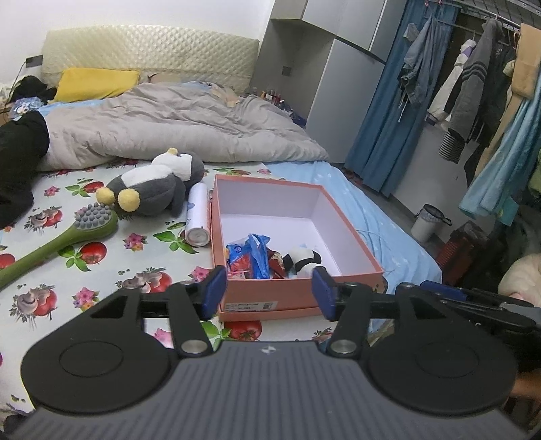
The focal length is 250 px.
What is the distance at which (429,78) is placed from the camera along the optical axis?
1163mm

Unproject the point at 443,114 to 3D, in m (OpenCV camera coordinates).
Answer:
(1.167, -0.664, 1.319)

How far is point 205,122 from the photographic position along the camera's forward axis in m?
1.03

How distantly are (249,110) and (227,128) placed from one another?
36.8 centimetres

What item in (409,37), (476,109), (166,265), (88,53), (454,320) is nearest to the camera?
(454,320)

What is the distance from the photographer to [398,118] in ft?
6.35

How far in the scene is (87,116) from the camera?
86.0 centimetres

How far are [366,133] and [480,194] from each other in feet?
5.57

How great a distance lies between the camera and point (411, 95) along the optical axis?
1.27 meters

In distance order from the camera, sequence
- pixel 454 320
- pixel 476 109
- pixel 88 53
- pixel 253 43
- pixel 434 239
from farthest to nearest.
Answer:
pixel 434 239 > pixel 253 43 > pixel 88 53 > pixel 476 109 > pixel 454 320

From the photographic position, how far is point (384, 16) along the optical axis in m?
1.60

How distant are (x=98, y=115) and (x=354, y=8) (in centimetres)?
199.8

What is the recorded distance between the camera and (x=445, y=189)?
191.4 cm

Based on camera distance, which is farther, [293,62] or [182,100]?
[293,62]

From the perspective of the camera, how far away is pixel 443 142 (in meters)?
1.38

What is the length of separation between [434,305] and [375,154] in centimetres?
257.2

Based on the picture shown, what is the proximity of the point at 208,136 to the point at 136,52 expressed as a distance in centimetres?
135.9

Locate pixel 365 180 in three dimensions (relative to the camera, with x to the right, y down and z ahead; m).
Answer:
(0.995, -0.339, 2.505)

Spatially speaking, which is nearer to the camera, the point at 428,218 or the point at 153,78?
the point at 153,78

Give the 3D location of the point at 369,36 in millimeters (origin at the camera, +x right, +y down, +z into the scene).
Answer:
(876, -1558, 1713)

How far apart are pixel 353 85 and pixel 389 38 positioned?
0.67 meters

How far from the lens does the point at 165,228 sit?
0.59 metres

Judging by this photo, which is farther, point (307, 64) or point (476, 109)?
point (307, 64)
